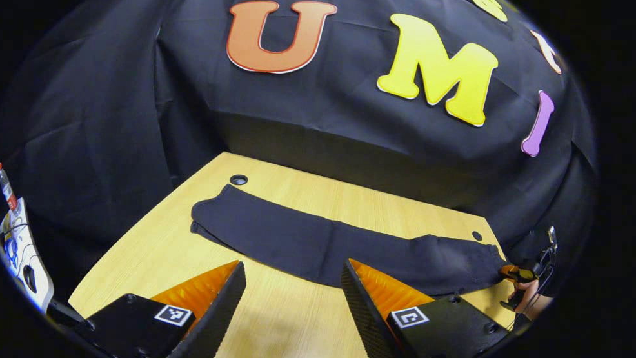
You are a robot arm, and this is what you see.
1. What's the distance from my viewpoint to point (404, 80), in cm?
Approx. 45.9 cm.
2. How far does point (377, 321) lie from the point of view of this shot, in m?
Approx. 0.073 m.
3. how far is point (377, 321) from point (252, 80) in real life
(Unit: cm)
Approx. 61.7 cm.
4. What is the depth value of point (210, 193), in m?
Approx. 0.500 m.
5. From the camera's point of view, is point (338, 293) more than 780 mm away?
No.
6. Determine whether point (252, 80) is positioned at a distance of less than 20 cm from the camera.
No.
